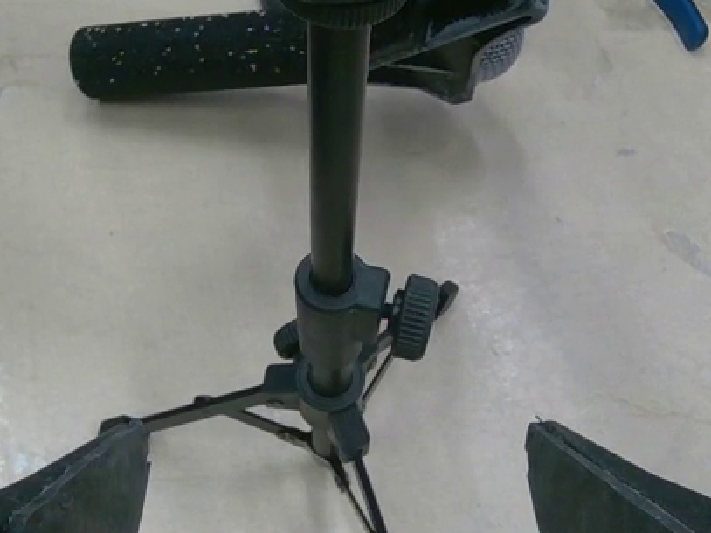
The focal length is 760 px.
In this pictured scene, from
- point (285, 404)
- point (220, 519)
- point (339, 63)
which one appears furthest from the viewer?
point (220, 519)

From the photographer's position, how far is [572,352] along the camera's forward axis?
358 mm

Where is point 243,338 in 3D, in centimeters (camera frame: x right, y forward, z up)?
(-5.2, 35.6, -3.3)

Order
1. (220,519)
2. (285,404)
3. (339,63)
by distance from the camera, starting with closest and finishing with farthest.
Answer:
(339,63) < (285,404) < (220,519)

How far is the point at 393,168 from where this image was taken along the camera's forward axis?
407 mm

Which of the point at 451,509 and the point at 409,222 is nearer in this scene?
the point at 451,509

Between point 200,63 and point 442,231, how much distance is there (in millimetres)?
158

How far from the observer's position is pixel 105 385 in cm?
34.3

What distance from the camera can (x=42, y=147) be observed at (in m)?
0.407

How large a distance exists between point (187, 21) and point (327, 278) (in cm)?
27.3

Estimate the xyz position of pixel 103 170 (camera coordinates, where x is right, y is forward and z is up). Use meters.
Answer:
(-0.134, 0.401, 0.051)

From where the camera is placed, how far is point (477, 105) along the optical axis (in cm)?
43.2

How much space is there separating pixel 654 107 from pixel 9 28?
0.384 m

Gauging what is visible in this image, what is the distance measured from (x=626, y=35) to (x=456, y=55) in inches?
7.65

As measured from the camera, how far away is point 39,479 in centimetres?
10.6

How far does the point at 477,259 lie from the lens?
38.1 centimetres

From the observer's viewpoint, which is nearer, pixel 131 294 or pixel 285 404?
pixel 285 404

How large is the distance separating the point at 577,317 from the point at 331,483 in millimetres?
142

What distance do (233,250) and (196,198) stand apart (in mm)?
38

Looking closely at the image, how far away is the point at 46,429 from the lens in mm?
332

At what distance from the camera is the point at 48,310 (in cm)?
36.0

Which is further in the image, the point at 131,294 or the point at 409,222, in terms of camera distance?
the point at 409,222

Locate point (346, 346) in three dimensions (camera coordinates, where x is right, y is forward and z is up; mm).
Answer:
(-2, 209, -22)
